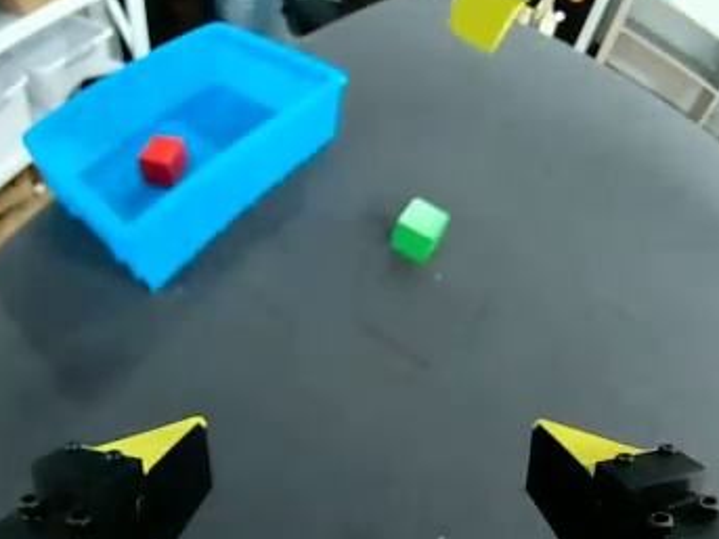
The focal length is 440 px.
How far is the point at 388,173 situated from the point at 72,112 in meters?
0.283

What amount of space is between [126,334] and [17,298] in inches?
4.19

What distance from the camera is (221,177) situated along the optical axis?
0.934 ft

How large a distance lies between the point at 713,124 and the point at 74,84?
3.398 meters

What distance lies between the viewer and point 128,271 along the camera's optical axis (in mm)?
294

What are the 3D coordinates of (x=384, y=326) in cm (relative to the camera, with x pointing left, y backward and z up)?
(-1.7, -29.9, -3.9)

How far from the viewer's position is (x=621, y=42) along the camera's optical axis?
7.058ft

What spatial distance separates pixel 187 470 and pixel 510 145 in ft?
1.451

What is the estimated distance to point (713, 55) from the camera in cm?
189.1

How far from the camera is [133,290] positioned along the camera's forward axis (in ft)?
0.937

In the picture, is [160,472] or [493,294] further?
[493,294]

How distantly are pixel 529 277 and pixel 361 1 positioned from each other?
3.199ft

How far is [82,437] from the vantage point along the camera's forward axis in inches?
8.67

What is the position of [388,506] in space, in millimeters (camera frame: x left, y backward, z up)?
(-16, -231, -138)

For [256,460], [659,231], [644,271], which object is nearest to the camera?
[256,460]

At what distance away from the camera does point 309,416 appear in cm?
25.7

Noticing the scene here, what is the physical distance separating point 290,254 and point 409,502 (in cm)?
18.9

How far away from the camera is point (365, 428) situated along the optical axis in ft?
0.844

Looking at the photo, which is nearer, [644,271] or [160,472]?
[160,472]

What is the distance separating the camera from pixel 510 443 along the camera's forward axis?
0.262 metres

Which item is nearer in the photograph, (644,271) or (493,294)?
(493,294)

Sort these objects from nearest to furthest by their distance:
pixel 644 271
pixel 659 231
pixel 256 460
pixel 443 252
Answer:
1. pixel 256 460
2. pixel 443 252
3. pixel 644 271
4. pixel 659 231

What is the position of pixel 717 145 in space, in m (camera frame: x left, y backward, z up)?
(-0.642, -0.579, 0.221)
